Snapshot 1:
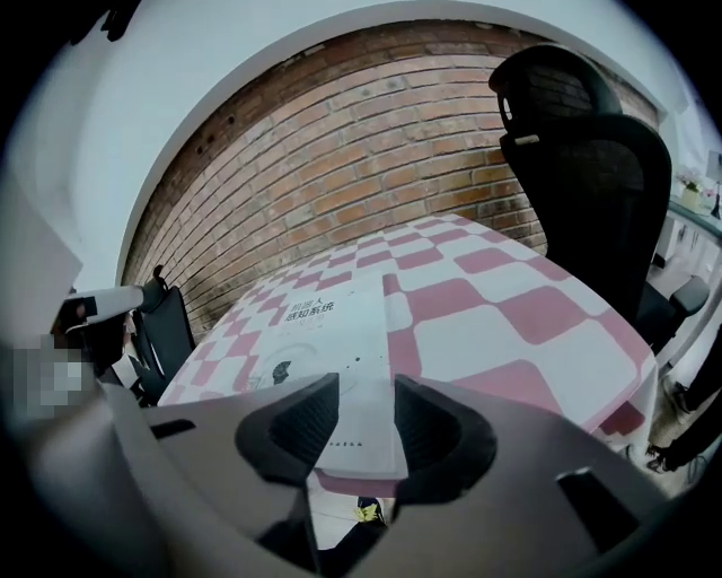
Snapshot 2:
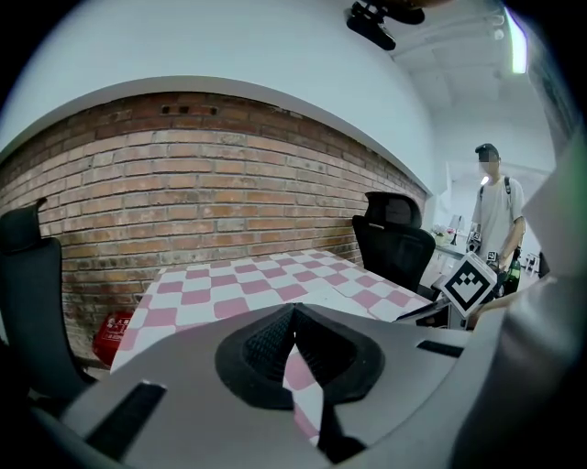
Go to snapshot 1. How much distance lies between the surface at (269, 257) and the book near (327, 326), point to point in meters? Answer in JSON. {"answer_m": 0.572}
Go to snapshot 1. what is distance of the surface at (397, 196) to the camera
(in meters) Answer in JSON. {"answer_m": 0.512}
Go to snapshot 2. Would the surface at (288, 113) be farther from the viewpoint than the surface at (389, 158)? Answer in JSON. {"answer": false}
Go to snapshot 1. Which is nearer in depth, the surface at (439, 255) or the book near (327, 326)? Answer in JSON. {"answer": "book near (327, 326)"}
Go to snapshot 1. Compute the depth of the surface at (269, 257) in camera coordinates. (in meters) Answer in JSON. {"answer_m": 0.652}
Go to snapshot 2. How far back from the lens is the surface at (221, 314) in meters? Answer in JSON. {"answer_m": 0.282}
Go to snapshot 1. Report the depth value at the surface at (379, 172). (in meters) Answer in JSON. {"answer_m": 0.475}
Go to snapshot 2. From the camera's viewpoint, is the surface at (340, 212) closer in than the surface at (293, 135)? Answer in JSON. {"answer": false}
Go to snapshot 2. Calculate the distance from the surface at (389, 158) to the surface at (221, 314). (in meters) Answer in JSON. {"answer_m": 1.365}
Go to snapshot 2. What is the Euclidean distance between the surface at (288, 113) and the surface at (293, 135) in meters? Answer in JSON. {"answer_m": 0.115}
